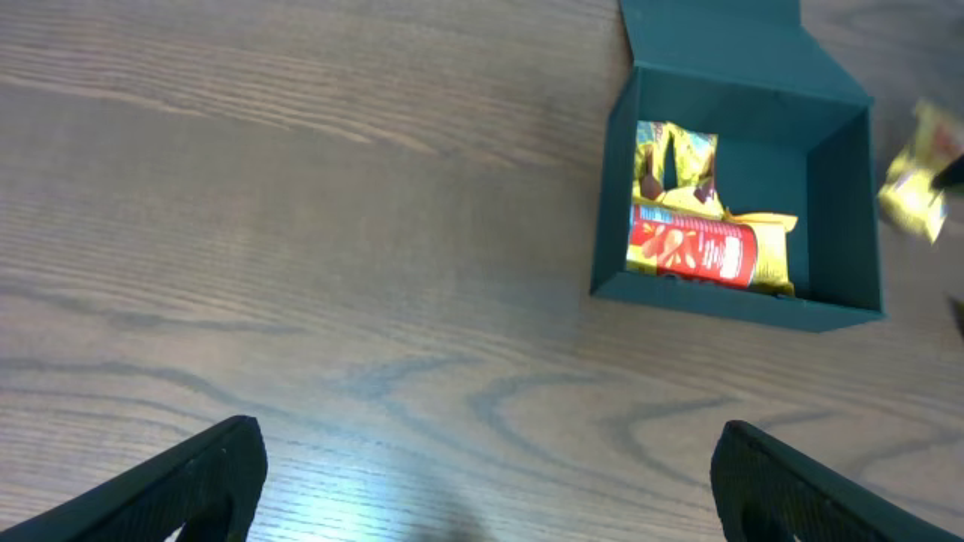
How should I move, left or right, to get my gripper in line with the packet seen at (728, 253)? right
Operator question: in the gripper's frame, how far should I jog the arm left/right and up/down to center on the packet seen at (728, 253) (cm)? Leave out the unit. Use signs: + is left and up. (-18.2, -7.7)
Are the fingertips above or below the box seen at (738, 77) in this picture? below
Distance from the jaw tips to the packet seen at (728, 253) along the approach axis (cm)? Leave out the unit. 26.4
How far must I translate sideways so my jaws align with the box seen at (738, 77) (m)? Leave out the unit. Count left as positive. -0.207
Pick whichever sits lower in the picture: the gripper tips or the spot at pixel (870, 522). the spot at pixel (870, 522)
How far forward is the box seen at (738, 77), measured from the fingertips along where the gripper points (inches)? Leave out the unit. 14.1
